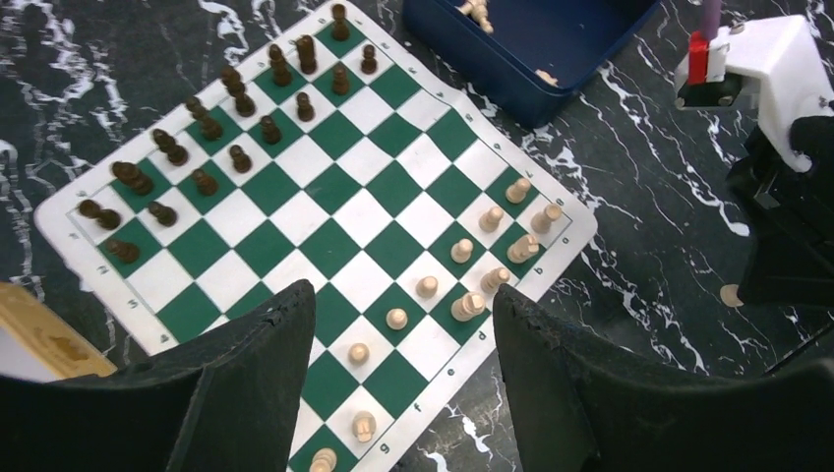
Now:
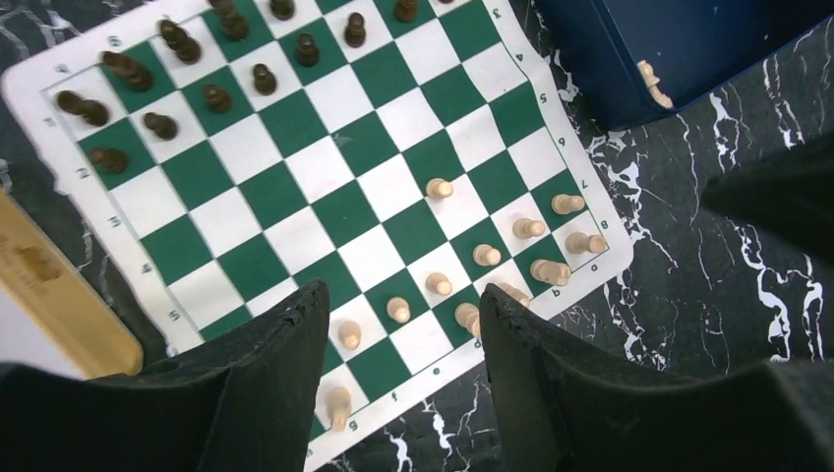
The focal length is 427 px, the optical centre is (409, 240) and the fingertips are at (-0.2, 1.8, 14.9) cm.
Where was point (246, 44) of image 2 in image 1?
[222, 140]
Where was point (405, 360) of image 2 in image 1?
[418, 368]
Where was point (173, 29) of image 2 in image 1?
[163, 135]
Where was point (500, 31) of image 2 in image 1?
[418, 82]
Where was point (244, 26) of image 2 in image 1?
[218, 127]
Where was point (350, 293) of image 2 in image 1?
[350, 317]
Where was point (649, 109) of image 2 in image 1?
[550, 93]
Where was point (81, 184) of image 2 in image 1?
[101, 279]
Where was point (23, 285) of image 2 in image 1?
[57, 360]
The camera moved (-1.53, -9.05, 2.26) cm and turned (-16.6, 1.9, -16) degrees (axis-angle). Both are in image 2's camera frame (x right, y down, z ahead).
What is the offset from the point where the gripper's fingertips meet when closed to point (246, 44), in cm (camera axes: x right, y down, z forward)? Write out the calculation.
Match in image 1: (222, 140)
Lens distortion: small
Corrected for the turn = (222, 140) rotated by (16.6, -1.9, 16) degrees = (236, -67)
Parallax in y = -67 − 44 = -111 px
Pixels from centre = -67 − 240 = -307 px
Depth = (focal length × move down − pixels from centre × move ahead) / parallax = (427 × (-9.05) − (-307) × 2.26) / (-111) = (-3864.35 − (-693.82)) / (-111) = -3170.53 / (-111) = 28.6 cm
Right of the camera ≈ -11.0 cm
Down from the camera ≈ -13.3 cm
From the fingertips = (right, down, depth) − fingertips = (-11.0, -13.3, 28.6) − (-0.2, 1.8, 14.9) = (-10.8, -15.1, 13.7) cm
Between the fingers? no
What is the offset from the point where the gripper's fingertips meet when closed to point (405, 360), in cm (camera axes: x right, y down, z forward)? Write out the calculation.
Match in image 1: (418, 368)
Lens distortion: small
Corrected for the turn = (418, 368) rotated by (16.6, -1.9, 16) degrees = (386, 238)
Parallax in y = 238 − 360 = -122 px
Pixels from centre = 238 − 240 = -2 px
Depth = (focal length × move down − pixels from centre × move ahead) / parallax = (427 × (-9.05) − (-2) × 2.26) / (-122) = (-3864.35 − (-4.52)) / (-122) = -3859.83 / (-122) = 31.6 cm
Right of the camera = (x − centre x) × depth / focal length = (405 − 409) × 31.6 / 427 = -0.3 cm
Down from the camera = (y − centre y) × depth / focal length = (360 − 240) × 31.6 / 427 = 8.9 cm
From the fingertips = (right, down, depth) − fingertips = (-0.3, 8.9, 31.6) − (-0.2, 1.8, 14.9) = (-0.1, 7.1, 16.7) cm
Between the fingers? no
